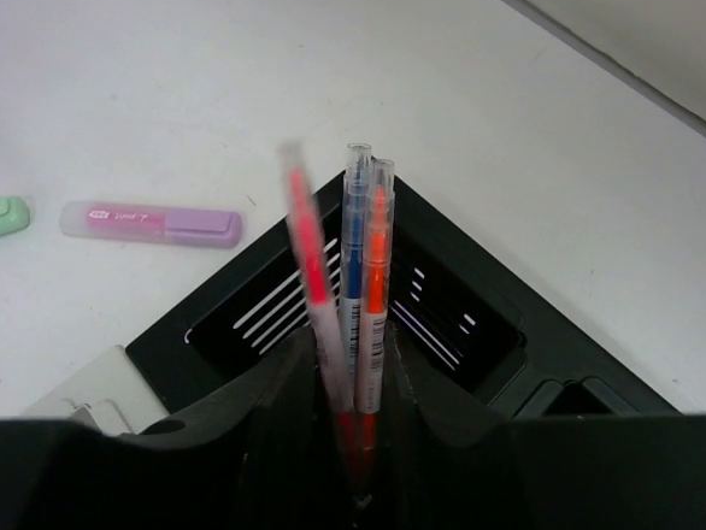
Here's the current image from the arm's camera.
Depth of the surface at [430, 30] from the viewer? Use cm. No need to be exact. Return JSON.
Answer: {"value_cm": 38}
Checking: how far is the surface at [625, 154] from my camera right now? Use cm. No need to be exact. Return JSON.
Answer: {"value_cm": 32}
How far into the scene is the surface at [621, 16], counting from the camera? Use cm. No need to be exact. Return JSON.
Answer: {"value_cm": 36}
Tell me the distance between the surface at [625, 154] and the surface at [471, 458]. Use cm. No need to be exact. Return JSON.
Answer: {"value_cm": 35}
